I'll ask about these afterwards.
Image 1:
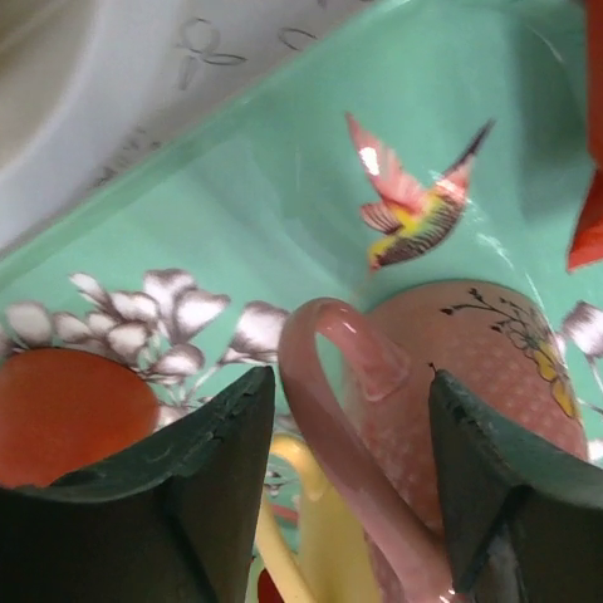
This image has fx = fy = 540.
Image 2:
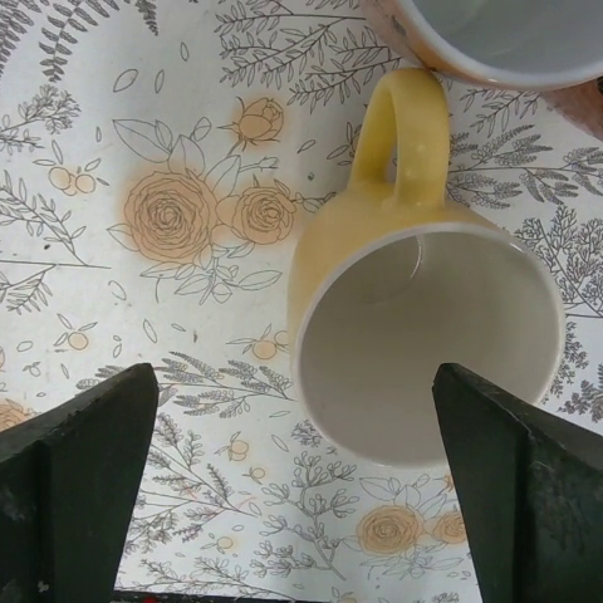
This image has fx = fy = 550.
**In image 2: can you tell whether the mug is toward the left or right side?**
Right.

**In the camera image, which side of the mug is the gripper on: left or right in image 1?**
Right.

